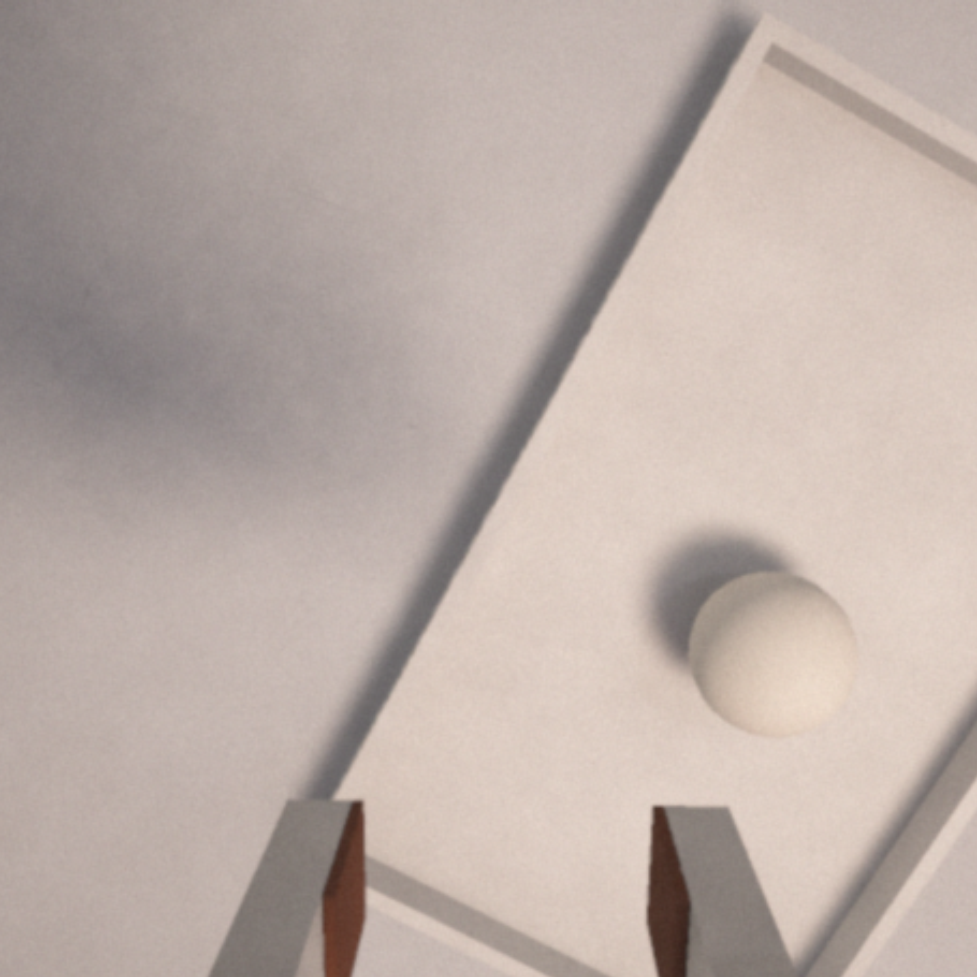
Input: need to line up on the spot at column 134, row 467, how much each way
Measure in cm. No need to be exact.
Output: Left 11 cm, up 3 cm.
Input: is the gripper right of the ball at pixel column 774, row 653
Output: No.
Input: You're looking through the wrist camera. How would you move to aim straight at the tray at pixel column 825, row 434 in cm? No need to be exact.
Output: Right 9 cm, up 4 cm.
Input: Camera distance of the ball at pixel column 774, row 653 in cm? No need to be exact.
Output: 24 cm.
Input: need to line up on the spot at column 930, row 20, how much each way
Measure in cm. No need to be exact.
Output: Right 11 cm, up 15 cm.
Input: What's the distance from the claw tips to the spot at column 217, row 922 in cm? No need to be exact.
Output: 19 cm.
Input: Camera-to-tray at pixel column 825, row 434 range in cm? No need to be exact.
Output: 27 cm.
